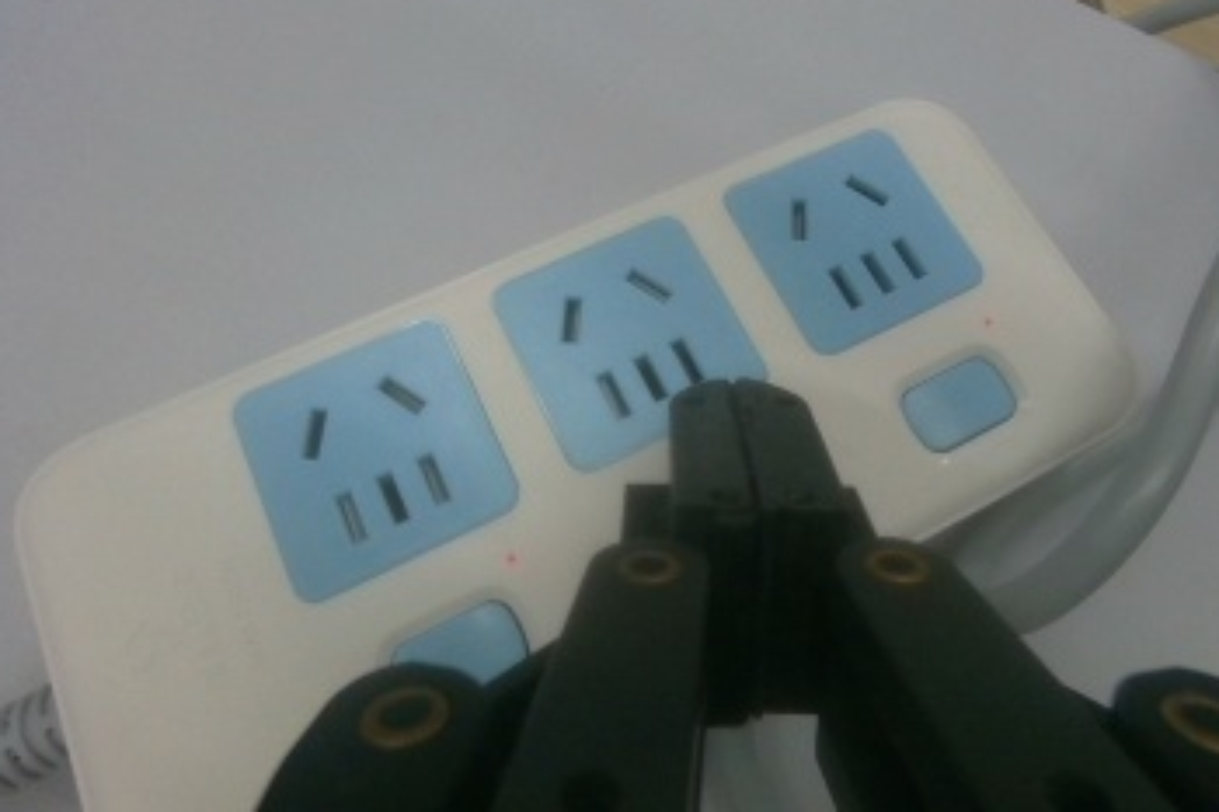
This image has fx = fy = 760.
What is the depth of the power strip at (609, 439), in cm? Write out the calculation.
True span ≈ 16.4 cm
Edge pixels: (49, 671), (1060, 254)
Span in the image = sqrt((1060 - 49)^2 + (671 - 254)^2) = 1094 px
Distance from the camera = focal length * true span / span in the image = 760 * 16.4 / 1094 = 11.4 cm
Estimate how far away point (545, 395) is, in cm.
11.5
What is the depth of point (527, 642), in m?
0.105
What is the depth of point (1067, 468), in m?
0.144
